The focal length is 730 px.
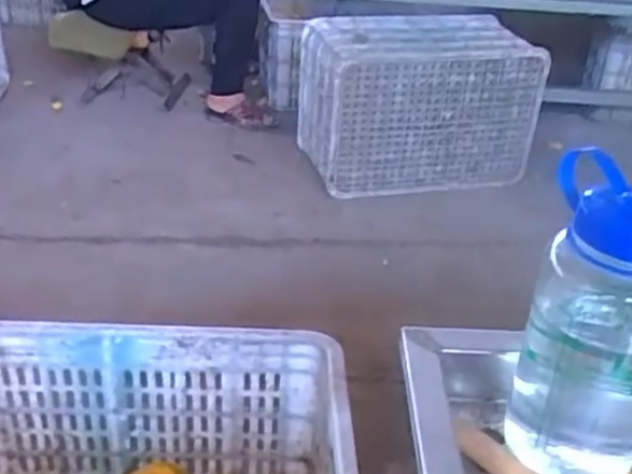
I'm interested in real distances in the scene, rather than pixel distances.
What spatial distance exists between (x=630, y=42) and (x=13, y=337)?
1.846 m

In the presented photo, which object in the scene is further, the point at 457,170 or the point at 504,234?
the point at 457,170

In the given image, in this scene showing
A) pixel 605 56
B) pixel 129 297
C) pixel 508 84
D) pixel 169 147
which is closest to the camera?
pixel 129 297

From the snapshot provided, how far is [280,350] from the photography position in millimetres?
846

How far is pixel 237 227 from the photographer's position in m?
1.570

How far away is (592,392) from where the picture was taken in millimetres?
527

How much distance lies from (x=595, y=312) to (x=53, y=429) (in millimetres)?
672

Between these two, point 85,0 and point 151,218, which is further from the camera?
point 85,0

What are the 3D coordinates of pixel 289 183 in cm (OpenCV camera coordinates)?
(-6.5, -12.8, 175.9)

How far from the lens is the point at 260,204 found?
169.3cm

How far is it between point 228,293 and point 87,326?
2.157 feet

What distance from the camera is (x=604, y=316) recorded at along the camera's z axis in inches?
19.99

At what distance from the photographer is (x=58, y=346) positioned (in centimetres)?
83.3

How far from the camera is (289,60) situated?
2066 millimetres

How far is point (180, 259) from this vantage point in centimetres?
149.8

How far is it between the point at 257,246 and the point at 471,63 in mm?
600

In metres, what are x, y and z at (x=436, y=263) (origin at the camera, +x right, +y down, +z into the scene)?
(0.253, 0.055, 1.536)

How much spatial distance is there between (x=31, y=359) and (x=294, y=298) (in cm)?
71.7

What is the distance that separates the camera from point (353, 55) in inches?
60.94

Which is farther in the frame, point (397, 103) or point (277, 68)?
point (277, 68)

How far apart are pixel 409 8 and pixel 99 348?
123.8 centimetres

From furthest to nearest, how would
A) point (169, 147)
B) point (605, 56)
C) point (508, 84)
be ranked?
point (605, 56) → point (169, 147) → point (508, 84)

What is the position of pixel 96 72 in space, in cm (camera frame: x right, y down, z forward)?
(-64.6, -48.3, 214.4)
